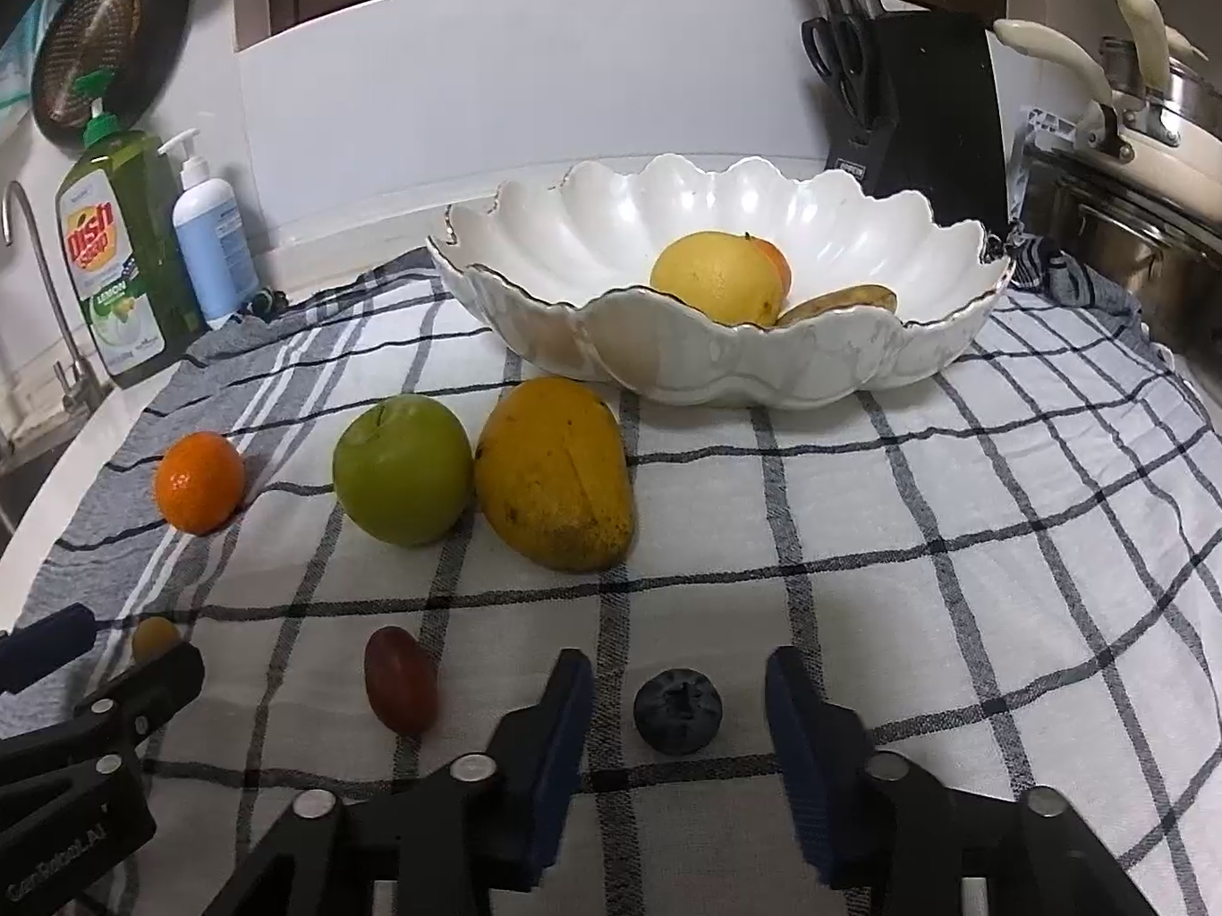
(1) I want to know how far the lemon at (717, 276) is from the checked cloth at (982, 530).
Solution: about 14.2 cm
(2) How wide is the blueberry at (678, 710) where the fingers would close on it?
Solution: about 2.1 cm
(3) Estimate how far from the lens the mango at (555, 476) is.
Solution: about 15.5 cm
